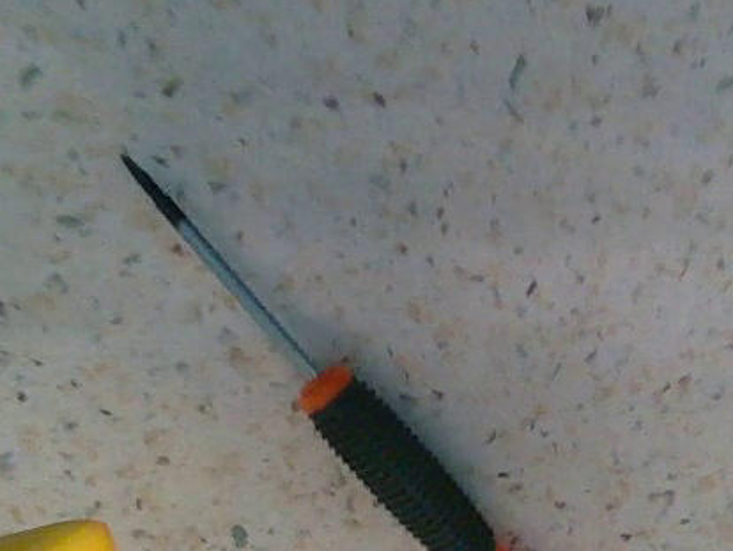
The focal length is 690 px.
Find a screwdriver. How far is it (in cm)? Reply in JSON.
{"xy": [370, 438], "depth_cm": 12.5}
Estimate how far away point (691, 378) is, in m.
0.14
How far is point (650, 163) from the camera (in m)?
0.13
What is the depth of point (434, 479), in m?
0.13
